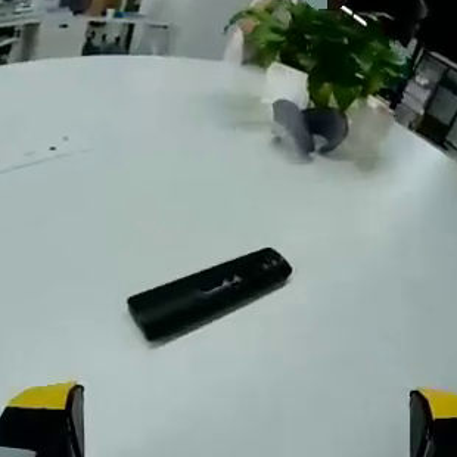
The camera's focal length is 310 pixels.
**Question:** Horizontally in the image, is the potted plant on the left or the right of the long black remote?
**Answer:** right

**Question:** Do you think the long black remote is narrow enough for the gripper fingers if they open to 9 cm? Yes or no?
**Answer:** Yes.

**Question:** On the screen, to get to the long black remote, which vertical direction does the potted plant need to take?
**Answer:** down

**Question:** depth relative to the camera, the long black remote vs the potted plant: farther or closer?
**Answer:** closer

